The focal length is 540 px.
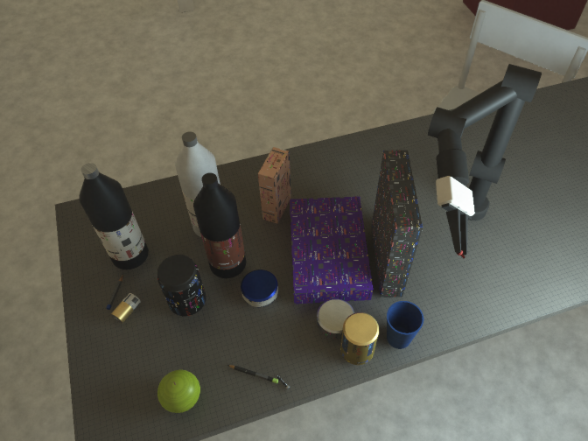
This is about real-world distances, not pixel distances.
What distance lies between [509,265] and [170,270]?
803 millimetres

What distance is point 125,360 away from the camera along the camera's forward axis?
1185mm

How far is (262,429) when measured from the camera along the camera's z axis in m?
1.900

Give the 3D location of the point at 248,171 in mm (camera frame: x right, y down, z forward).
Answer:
(-126, -136, 1504)

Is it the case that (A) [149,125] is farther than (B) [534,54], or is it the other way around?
(A) [149,125]

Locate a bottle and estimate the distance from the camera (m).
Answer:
(220, 227), 1.138 m

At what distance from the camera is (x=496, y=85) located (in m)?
1.099

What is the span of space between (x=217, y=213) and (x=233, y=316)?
0.268 metres

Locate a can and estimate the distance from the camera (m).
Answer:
[359,338], 1.083 m

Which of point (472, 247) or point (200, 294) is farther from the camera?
point (472, 247)

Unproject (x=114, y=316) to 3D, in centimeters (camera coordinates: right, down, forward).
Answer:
(-39.6, 21.2, 122.1)

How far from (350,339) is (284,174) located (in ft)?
1.463

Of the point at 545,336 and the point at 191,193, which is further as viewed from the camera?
the point at 545,336

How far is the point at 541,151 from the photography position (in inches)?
60.20

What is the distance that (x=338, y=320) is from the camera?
3.903 ft

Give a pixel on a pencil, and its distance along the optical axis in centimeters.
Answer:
(254, 374), 115.0 centimeters

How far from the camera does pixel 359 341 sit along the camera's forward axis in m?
1.079

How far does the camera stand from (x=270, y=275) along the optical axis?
1.263m

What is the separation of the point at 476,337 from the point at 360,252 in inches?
12.77

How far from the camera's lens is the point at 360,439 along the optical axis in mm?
1868
